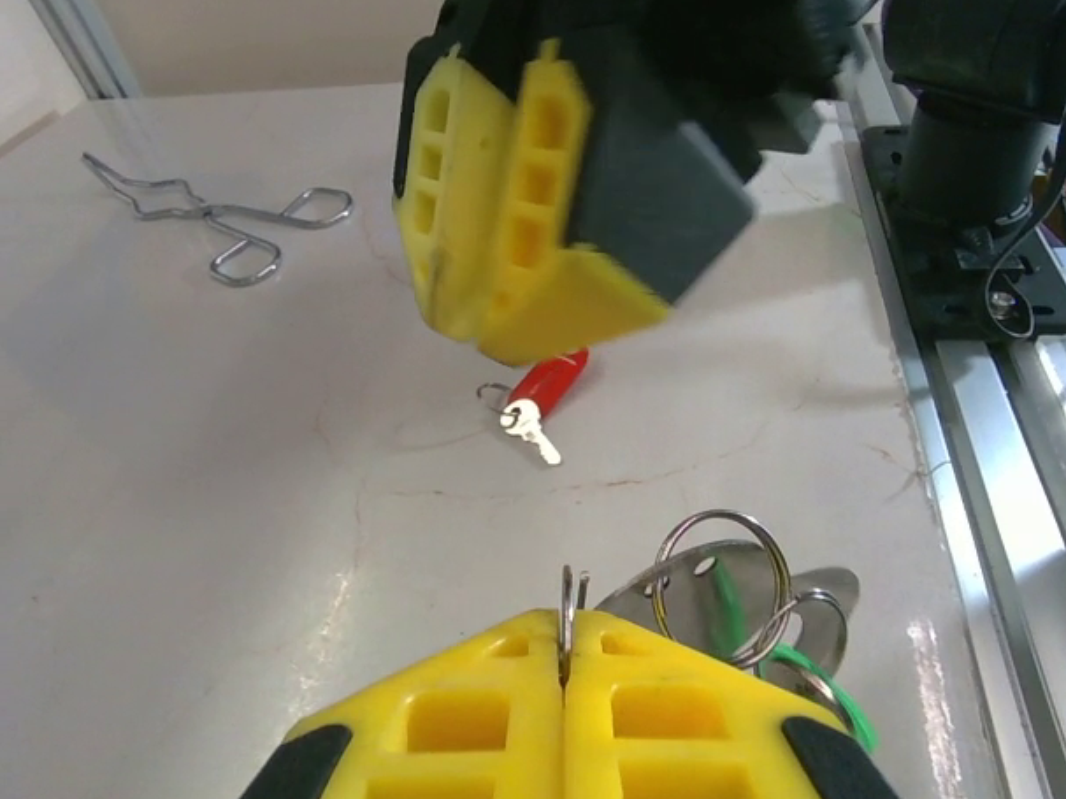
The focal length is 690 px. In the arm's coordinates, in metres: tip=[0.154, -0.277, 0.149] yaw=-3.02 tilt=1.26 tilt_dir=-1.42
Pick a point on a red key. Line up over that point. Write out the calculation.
Red key: pixel (550, 380)
Where the gripper would land: below the picture
Gap right in the picture ≈ -0.020 m
Gap up in the picture ≈ 0.189 m
Picture right, in the arm's axes = (cos(yaw), sin(yaw)) = (cos(-3.02), sin(-3.02)) = (-0.993, -0.121)
Picture up, in the arm's axes = (-sin(yaw), cos(yaw)) = (0.121, -0.993)
Move = gap right × picture right + gap up × picture up = -0.020 × (-0.993, -0.121) + 0.189 × (0.121, -0.993) = (0.043, -0.185) m
New position = tip + move = (0.154, -0.277) + (0.043, -0.185) = (0.197, -0.462) m
Length of the move = √(0.043² + (-0.185)²) = 0.190 m
Lined up before moving (within 0.02 m)? 0.190 ≥ 0.02, so no
